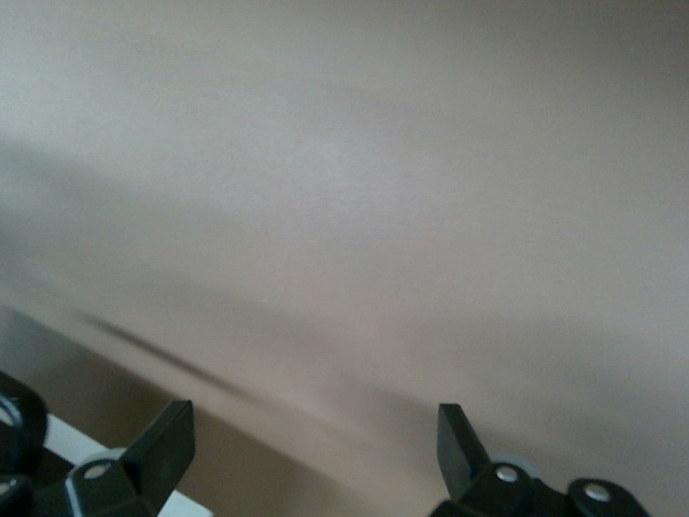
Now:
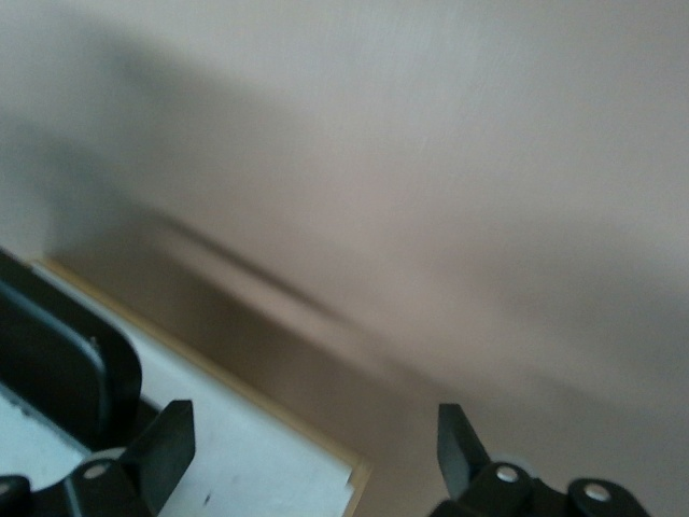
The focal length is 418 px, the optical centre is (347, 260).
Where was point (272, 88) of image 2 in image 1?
[162, 267]
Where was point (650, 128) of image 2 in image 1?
[404, 290]
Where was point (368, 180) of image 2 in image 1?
[232, 331]
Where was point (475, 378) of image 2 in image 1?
[324, 484]
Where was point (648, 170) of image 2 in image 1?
[409, 317]
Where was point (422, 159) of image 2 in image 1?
[267, 315]
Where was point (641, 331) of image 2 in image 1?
[428, 432]
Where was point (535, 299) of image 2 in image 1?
[356, 414]
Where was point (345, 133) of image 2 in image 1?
[213, 297]
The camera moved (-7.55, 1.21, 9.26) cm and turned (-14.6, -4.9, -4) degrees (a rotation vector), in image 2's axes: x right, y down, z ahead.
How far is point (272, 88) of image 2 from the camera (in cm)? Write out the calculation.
Same point in image 1: (162, 267)
Lens distortion: small
Corrected for the turn = (162, 267) rotated by (14.6, 4.9, 4) degrees = (202, 148)
Disparity in x = 202 - 272 = -70 px
Pixels from centre = 202 - 347 = -145 px
Depth = (focal length * move right - pixels from centre * move ahead) / disparity = (418 * (-7.55) - (-145) * 9.26) / (-70) = (-3155.9 - (-1342.7)) / (-70) = -1813.2 / (-70) = 25.9 cm
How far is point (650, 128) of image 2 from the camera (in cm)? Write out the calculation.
Same point in image 1: (404, 290)
Lens distortion: small
Corrected for the turn = (404, 290) rotated by (14.6, 4.9, 4) degrees = (444, 188)
Disparity in x = 444 - 650 = -206 px
Pixels from centre = 444 - 347 = 97 px
Depth = (focal length * move right - pixels from centre * move ahead) / disparity = (418 * (-7.55) - 97 * 9.26) / (-206) = (-3155.9 - 898.22) / (-206) = -4054.12 / (-206) = 19.7 cm
